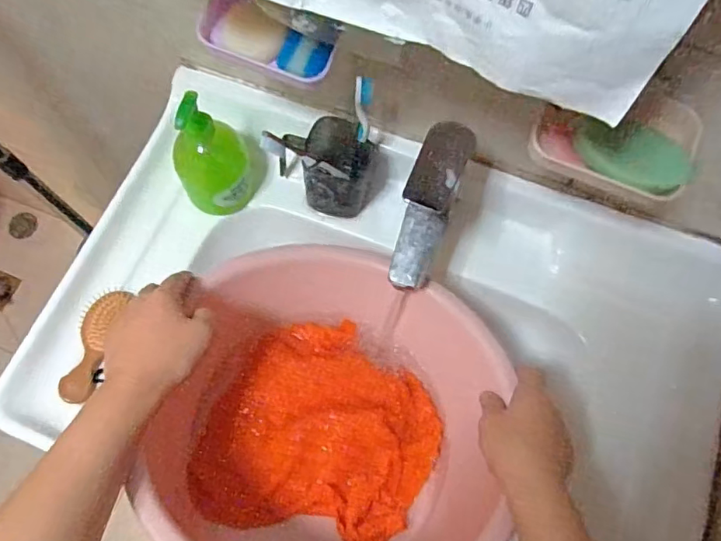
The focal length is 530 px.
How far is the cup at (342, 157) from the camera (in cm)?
62.1
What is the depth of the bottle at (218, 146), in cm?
58.6
